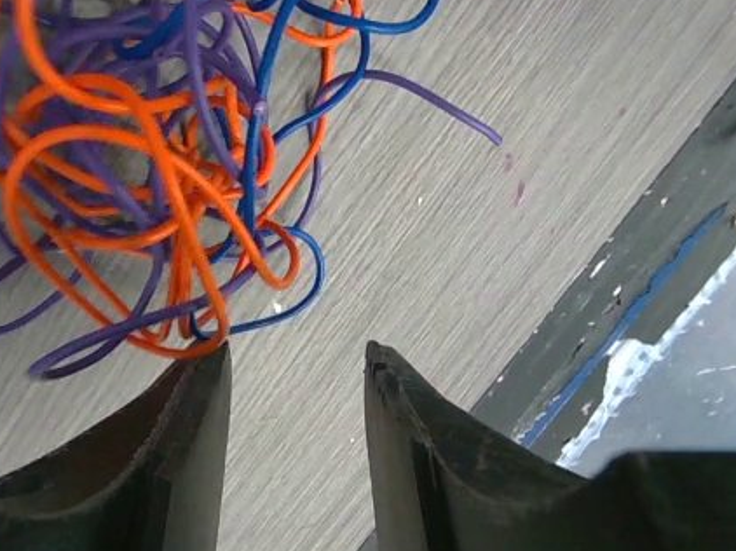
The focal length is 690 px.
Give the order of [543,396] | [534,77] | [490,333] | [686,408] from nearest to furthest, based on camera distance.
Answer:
[534,77]
[490,333]
[543,396]
[686,408]

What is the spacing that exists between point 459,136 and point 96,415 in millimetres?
118

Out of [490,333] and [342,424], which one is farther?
[490,333]

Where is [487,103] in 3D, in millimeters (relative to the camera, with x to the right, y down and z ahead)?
(32, -46, 188)

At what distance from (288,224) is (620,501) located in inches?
5.32

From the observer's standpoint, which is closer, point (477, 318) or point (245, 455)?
point (245, 455)

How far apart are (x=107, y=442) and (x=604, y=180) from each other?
207 millimetres

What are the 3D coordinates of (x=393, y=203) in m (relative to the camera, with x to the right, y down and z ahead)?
(0.007, -0.019, 0.186)

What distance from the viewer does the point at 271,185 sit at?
15.6cm

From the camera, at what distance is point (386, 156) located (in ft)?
0.574

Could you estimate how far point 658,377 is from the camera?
39.0 centimetres

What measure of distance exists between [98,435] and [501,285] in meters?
0.176

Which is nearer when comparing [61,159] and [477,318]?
[61,159]

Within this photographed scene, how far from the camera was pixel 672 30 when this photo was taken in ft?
0.728

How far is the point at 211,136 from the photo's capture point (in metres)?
0.109

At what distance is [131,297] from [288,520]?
0.417 ft

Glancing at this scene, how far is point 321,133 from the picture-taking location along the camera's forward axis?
0.155 metres

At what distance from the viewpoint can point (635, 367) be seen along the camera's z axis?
359 millimetres

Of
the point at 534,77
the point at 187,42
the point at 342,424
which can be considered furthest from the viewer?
the point at 342,424

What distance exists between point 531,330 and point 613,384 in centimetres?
10.4

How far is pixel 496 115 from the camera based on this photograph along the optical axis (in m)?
0.193

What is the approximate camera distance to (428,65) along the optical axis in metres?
0.167

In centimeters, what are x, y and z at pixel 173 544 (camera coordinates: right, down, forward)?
(-2.3, 3.2, 7.9)
